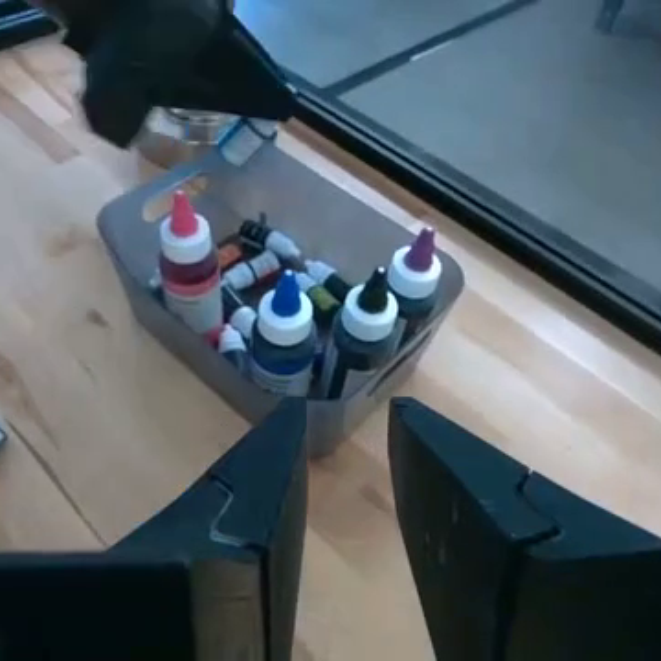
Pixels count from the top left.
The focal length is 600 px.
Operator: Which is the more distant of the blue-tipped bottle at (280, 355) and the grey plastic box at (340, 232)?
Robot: The grey plastic box
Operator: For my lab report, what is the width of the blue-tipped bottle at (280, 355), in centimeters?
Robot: Roughly 3.2cm
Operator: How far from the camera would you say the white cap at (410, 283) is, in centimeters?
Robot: Roughly 32.1cm
